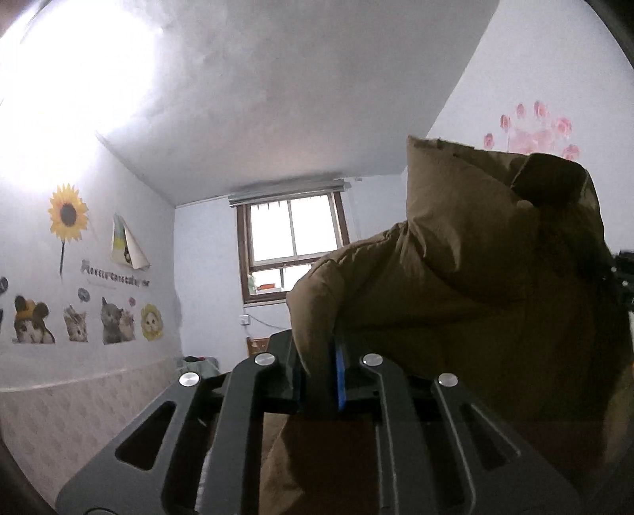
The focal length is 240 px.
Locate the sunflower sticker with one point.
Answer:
(69, 212)

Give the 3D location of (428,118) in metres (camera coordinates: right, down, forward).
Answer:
(0.887, -1.074, 1.544)

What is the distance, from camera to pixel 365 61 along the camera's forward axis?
40.92 inches

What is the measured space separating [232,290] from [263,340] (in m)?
0.514

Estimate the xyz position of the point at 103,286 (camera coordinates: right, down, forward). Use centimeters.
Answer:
(-144.0, 20.0, 121.3)

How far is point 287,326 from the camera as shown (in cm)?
200.6

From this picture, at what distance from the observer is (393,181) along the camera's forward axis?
7.658 ft

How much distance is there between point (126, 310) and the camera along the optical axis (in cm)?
142.1

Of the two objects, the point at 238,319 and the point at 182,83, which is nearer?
the point at 182,83

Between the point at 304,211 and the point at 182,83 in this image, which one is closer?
the point at 182,83

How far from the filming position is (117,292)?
1.346 meters

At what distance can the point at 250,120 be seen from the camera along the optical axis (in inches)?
55.67

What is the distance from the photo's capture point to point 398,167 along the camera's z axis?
2.226 meters

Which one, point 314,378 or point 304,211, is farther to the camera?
point 304,211

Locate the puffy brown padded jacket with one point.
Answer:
(476, 277)

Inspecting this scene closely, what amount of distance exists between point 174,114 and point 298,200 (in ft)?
4.764

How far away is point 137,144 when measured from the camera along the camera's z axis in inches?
50.08

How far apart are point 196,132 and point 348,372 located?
5.825 feet

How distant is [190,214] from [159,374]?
159.9 cm

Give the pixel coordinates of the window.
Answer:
(291,242)
